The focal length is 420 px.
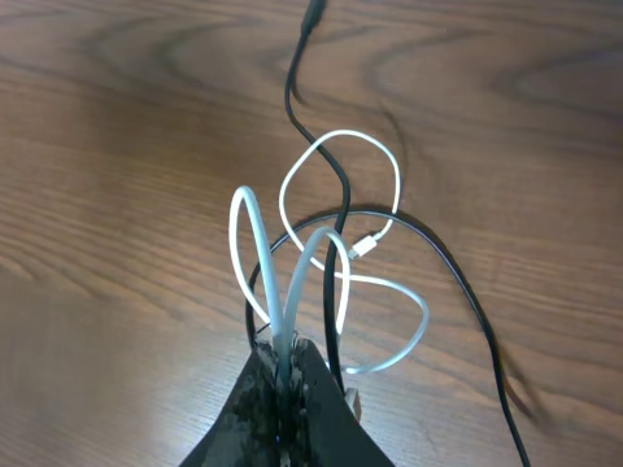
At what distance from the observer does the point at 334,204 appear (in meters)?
0.359

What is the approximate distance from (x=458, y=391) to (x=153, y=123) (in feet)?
1.168

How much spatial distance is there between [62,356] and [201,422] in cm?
15.9

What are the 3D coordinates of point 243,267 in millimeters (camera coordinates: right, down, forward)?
(-61, 30, 369)

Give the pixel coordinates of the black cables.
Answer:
(291, 78)

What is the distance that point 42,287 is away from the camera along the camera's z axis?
1.335ft

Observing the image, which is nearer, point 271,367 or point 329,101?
point 271,367

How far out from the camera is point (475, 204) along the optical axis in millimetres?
339

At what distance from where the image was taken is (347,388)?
34.1 cm

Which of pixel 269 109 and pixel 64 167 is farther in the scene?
pixel 64 167

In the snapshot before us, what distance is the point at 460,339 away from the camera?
33.2 centimetres

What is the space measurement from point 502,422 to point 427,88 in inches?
10.39

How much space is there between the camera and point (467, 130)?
345mm

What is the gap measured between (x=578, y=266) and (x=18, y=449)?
1.733ft

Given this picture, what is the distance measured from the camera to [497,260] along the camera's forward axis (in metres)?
0.332

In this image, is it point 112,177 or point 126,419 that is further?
point 112,177

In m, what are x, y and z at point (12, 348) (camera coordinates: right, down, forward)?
(-0.308, 0.119, 0.407)

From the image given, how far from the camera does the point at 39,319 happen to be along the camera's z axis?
1.327ft
